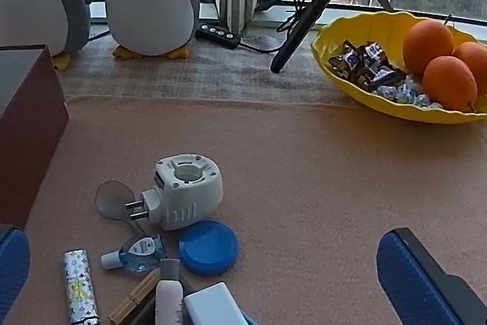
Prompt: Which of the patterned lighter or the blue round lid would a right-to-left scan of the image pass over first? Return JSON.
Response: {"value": "the blue round lid"}

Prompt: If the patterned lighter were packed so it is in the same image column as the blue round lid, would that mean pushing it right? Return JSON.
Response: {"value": "yes"}

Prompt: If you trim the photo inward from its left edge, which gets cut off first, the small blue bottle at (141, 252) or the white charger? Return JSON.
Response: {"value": "the small blue bottle"}

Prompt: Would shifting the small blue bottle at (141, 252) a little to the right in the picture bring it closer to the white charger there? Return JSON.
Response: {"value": "yes"}

